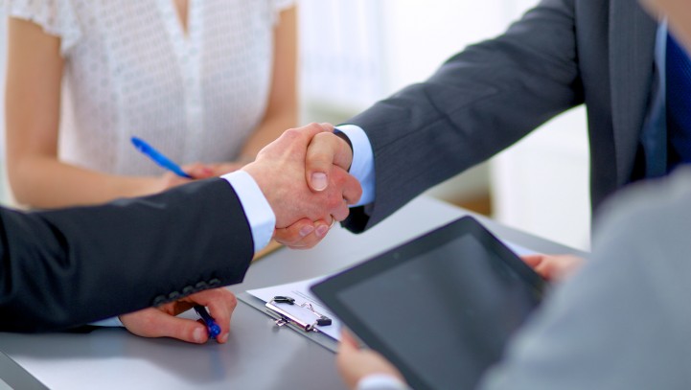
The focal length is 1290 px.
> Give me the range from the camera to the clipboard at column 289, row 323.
About 1.55 m
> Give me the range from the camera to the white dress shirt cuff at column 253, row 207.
About 1.55 m
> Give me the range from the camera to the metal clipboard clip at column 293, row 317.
About 1.55 m
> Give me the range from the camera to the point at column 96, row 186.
About 2.04 m
